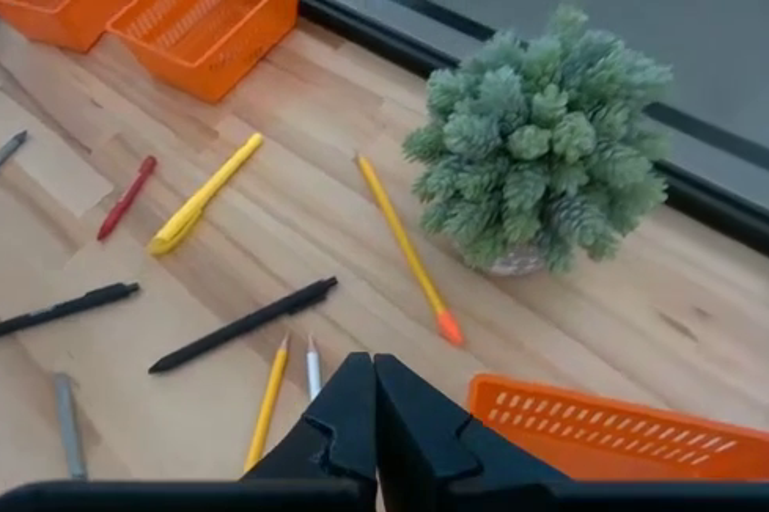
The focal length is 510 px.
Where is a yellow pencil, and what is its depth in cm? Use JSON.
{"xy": [445, 319], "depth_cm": 34.3}
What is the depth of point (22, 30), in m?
0.523
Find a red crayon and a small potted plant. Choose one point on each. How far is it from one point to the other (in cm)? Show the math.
Red crayon: at (148, 165), depth: about 43.7 cm
Small potted plant: at (537, 146), depth: about 25.0 cm
Gap in the image plane: about 25.9 cm
Depth gap = 43.7 - 25.0 = 18.7 cm
Distance = sqrt(gap in the image plane^2 + depth gap^2) = sqrt(25.9^2 + 18.7^2) = 31.9 cm
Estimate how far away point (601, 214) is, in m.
0.278
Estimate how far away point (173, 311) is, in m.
0.375
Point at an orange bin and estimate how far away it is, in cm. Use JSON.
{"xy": [603, 438], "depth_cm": 29.0}
